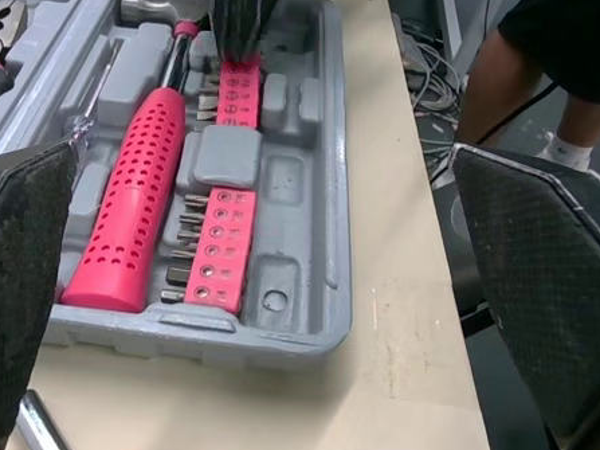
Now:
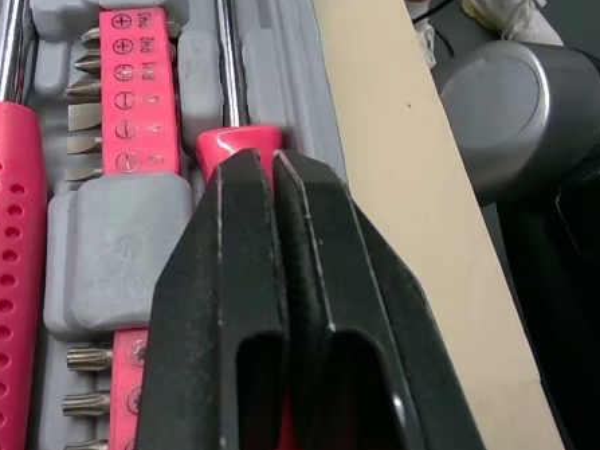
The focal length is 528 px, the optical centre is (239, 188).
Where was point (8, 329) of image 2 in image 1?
[160, 178]
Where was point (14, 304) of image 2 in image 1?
[164, 169]
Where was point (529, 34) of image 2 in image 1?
hidden
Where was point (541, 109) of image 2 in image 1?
hidden
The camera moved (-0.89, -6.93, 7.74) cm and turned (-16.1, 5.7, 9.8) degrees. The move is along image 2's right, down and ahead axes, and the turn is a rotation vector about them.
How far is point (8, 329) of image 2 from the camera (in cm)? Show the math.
Same point in image 1: (160, 178)
Lens distortion: small
Corrected for the turn = (160, 178) rotated by (16.1, -5.7, -9.8) degrees = (87, 43)
Disparity in y = 43 − 329 = -286 px
Pixels from centre = 43 − 188 = -145 px
Depth = (focal length × move down − pixels from centre × move ahead) / disparity = (528 × (-6.93) − (-145) × 7.74) / (-286) = (-3659.04 − (-1122.3)) / (-286) = -2536.74 / (-286) = 8.9 cm
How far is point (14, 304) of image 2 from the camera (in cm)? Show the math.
Same point in image 1: (164, 169)
Lens distortion: small
Corrected for the turn = (164, 169) rotated by (16.1, -5.7, -9.8) degrees = (89, 33)
Disparity in y = 33 − 304 = -271 px
Pixels from centre = 33 − 188 = -155 px
Depth = (focal length × move down − pixels from centre × move ahead) / disparity = (528 × (-6.93) − (-155) × 7.74) / (-271) = (-3659.04 − (-1199.7)) / (-271) = -2459.34 / (-271) = 9.1 cm
